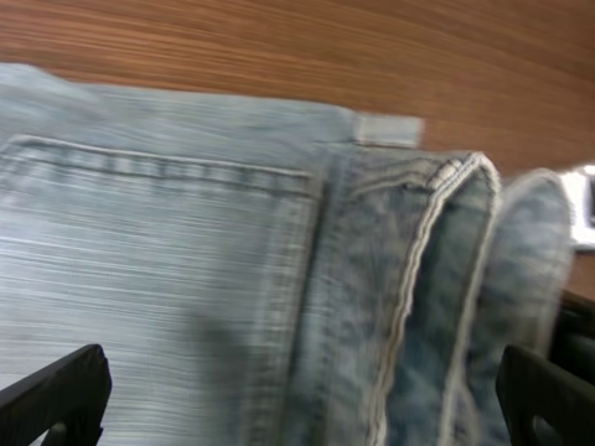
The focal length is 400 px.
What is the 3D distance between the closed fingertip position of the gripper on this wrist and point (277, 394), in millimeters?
139

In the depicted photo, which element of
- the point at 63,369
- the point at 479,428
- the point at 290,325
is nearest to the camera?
the point at 63,369

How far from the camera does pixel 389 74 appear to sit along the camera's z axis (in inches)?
10.26

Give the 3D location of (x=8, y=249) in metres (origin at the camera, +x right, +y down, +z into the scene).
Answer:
(-0.134, 0.012, 0.188)

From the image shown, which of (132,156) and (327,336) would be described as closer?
(132,156)

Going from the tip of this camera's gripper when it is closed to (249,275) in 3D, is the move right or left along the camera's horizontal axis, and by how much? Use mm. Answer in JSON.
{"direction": "left", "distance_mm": 27}

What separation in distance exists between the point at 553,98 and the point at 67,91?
0.331 metres

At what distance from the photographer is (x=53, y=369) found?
0.079 m

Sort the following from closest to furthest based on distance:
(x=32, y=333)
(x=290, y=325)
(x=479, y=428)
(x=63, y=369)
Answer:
1. (x=63, y=369)
2. (x=479, y=428)
3. (x=32, y=333)
4. (x=290, y=325)

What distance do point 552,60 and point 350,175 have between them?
206 millimetres

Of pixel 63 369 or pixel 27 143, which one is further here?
pixel 27 143

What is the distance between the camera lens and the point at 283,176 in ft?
0.761

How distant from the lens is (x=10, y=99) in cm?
19.4

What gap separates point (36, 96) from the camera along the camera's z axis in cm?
19.7

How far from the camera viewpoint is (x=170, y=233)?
0.211m

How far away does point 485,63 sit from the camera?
0.940 feet

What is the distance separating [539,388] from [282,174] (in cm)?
17.5

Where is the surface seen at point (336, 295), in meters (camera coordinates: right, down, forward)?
(0.022, 0.041, 0.227)

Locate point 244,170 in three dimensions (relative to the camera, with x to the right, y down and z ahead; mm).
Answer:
(-29, -29, 225)

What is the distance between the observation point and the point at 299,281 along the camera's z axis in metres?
0.229

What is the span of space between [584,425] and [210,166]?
19.3 centimetres

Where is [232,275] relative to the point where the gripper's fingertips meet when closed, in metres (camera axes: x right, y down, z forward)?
(-0.036, -0.006, 0.123)

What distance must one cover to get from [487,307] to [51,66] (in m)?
0.233

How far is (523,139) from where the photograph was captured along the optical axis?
292mm

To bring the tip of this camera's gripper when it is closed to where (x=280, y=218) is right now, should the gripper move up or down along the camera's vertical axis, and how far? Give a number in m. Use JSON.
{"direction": "up", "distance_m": 0.036}

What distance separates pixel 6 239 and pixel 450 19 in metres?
0.301

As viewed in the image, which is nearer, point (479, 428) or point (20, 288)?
point (479, 428)
